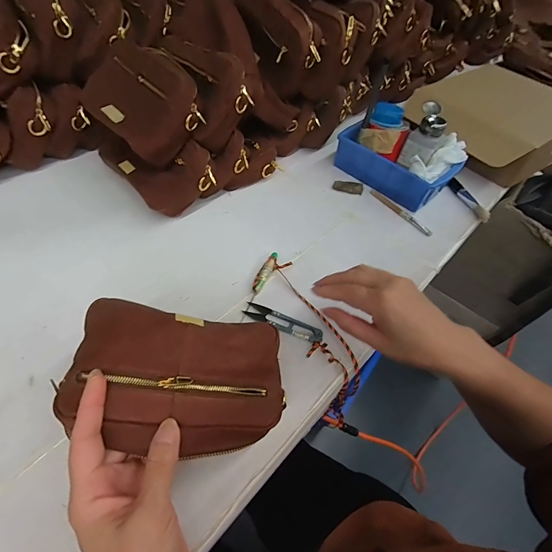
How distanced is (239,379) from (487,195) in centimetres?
58.3

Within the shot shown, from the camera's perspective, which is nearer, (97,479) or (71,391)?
(97,479)

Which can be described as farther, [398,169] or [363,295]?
[398,169]

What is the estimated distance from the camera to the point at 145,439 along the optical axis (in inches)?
9.64

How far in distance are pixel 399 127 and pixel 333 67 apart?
15.5cm

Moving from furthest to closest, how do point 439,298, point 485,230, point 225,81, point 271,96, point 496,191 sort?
point 439,298 → point 485,230 → point 496,191 → point 271,96 → point 225,81

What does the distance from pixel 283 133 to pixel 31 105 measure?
0.40 m

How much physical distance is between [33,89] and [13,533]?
1.793 ft

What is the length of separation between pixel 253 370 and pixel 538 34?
1.69m

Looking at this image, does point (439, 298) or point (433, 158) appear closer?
point (433, 158)

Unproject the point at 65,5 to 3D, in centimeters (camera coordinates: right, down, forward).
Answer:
(-29.5, -37.8, 45.1)

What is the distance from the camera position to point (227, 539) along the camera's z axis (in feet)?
1.58

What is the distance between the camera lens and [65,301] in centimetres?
41.0

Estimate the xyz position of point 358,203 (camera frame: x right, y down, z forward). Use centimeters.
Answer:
(14.8, -12.9, 57.5)

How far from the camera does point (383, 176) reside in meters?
0.56

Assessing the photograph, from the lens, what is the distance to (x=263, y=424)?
27.5cm

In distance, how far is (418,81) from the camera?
2.743 feet

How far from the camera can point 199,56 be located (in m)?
0.47

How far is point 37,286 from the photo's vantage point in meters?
0.44

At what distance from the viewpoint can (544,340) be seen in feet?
2.81

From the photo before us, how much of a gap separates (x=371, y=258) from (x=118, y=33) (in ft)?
1.75

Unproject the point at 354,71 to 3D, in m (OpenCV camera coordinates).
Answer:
(0.149, -0.390, 0.616)

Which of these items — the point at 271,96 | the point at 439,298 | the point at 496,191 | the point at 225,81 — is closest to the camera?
the point at 225,81
